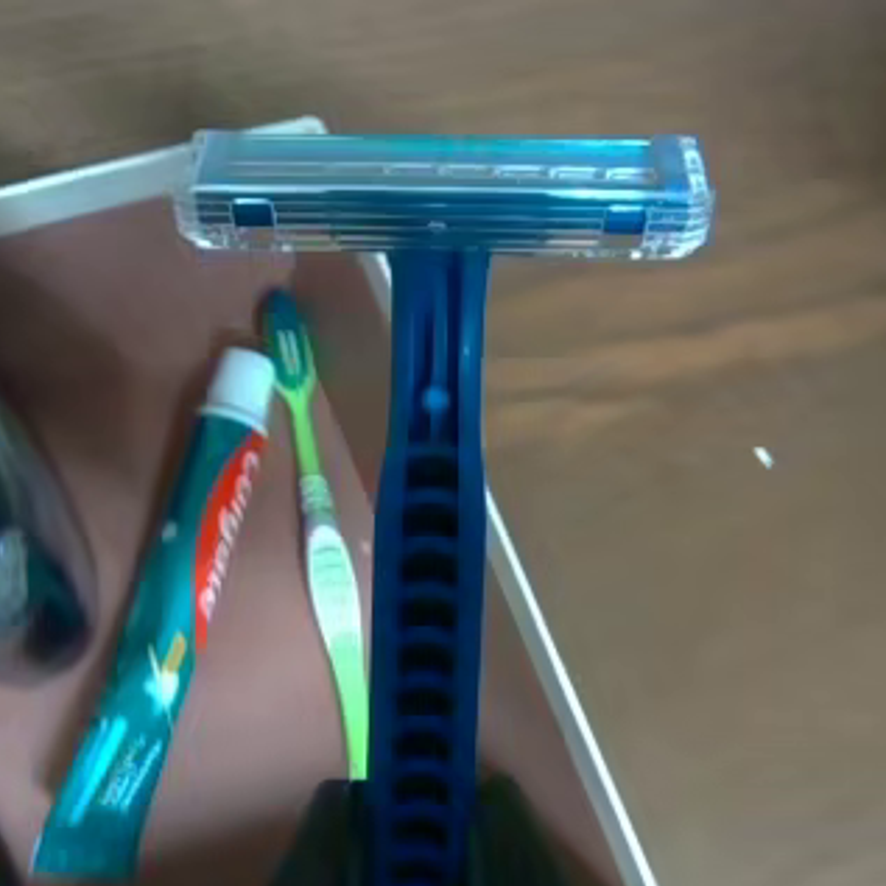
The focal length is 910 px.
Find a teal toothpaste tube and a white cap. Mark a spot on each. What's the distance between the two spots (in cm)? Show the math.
Teal toothpaste tube: pixel (90, 837), depth ≈ 22.2 cm
White cap: pixel (238, 395), depth ≈ 25.5 cm
Gap across the image ≈ 11.7 cm
Depth gap = 25.5 - 22.2 = 3.3 cm
Straight-line distance = sqrt(gap across the image^2 + depth gap^2) = sqrt(11.7^2 + 3.3^2) = 12.2 cm
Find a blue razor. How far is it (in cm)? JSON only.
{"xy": [437, 199], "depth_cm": 7.9}
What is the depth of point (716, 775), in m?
0.28
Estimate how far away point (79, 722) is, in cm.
24.5
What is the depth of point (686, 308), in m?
0.31
